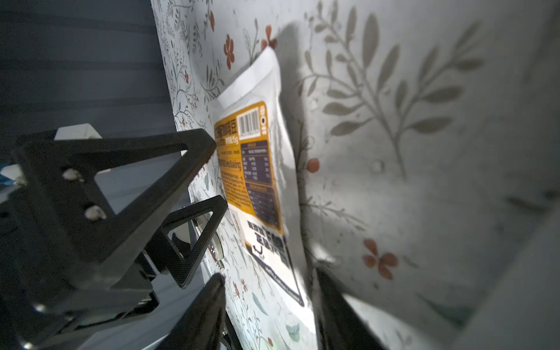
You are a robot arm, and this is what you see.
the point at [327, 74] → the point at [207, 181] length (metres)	0.209
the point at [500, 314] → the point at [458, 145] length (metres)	0.034
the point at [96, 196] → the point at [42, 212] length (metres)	0.017
